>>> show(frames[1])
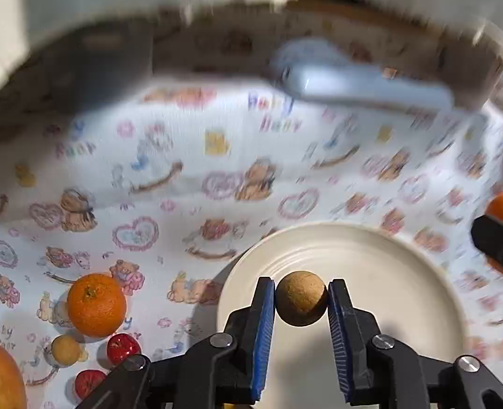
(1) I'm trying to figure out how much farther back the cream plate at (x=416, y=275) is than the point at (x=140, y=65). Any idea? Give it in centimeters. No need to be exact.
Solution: 6cm behind.
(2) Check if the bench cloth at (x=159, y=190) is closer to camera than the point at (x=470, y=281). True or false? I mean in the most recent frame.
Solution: True
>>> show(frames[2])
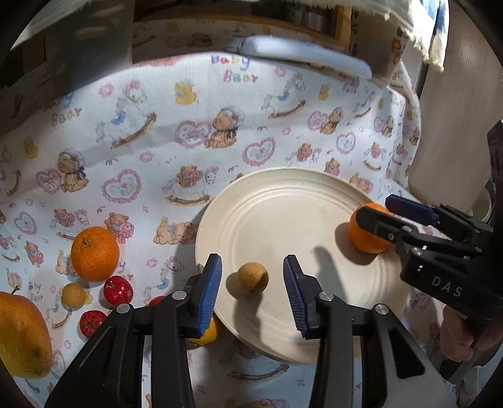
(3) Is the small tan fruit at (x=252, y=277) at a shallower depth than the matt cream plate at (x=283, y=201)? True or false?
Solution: True
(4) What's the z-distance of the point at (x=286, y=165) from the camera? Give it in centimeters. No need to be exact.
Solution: The point at (x=286, y=165) sits about 22cm away.
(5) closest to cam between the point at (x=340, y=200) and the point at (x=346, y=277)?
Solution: That would be the point at (x=346, y=277).
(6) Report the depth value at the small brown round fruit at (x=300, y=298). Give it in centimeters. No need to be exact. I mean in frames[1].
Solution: The depth is 11cm.
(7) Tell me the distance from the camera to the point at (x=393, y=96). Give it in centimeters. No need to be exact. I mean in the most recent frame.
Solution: It's 20cm away.
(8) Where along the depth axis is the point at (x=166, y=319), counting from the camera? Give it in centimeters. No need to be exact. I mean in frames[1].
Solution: Maybe 21cm.
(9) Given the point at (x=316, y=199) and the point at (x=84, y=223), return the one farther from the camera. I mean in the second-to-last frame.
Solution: The point at (x=316, y=199) lies farther out.
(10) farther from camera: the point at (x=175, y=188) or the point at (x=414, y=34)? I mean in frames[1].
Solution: It would be the point at (x=414, y=34).
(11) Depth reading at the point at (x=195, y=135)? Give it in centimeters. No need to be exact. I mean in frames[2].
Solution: Around 14cm.
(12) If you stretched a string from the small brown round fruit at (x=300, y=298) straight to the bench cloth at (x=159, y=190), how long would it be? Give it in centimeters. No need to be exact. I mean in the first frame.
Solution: My estimate is 12cm.
